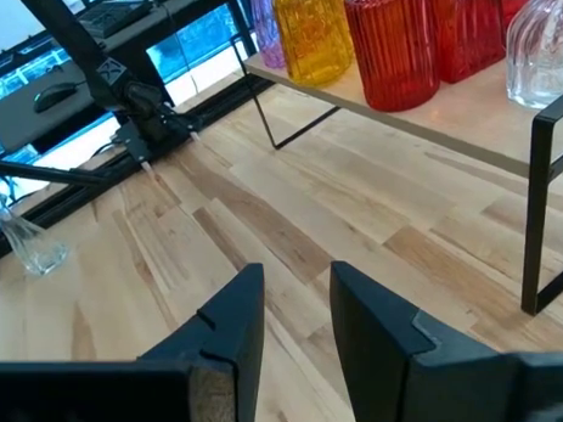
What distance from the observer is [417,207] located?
443mm

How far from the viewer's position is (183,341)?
0.207ft

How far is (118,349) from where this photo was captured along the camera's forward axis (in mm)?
431

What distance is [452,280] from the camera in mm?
365

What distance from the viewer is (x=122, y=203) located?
66.6 cm

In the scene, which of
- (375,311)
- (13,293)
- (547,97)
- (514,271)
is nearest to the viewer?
(375,311)

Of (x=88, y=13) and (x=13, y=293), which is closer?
(x=13, y=293)

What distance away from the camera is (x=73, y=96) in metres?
1.048

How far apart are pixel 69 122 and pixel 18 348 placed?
0.676 meters

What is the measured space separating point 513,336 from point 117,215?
22.28 inches

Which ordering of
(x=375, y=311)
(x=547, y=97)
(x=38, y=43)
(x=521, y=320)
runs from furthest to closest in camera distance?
(x=38, y=43) → (x=521, y=320) → (x=547, y=97) → (x=375, y=311)

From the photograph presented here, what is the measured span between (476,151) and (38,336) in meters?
0.535

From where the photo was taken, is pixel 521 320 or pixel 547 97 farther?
pixel 521 320

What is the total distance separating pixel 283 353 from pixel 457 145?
0.230 metres

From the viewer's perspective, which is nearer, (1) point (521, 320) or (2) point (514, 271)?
(1) point (521, 320)

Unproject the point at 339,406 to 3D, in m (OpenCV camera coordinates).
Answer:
(0.046, 0.156, 0.316)

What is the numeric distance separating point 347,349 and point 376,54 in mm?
264

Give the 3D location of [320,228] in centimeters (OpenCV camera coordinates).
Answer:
(4.5, 2.0, 46.8)

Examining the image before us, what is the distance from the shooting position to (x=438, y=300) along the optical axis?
0.355 metres

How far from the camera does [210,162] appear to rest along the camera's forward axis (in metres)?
0.666

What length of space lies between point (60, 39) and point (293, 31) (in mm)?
422

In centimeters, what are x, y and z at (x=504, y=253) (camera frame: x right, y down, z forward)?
(20.1, 3.9, 36.9)

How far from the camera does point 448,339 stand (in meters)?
0.066
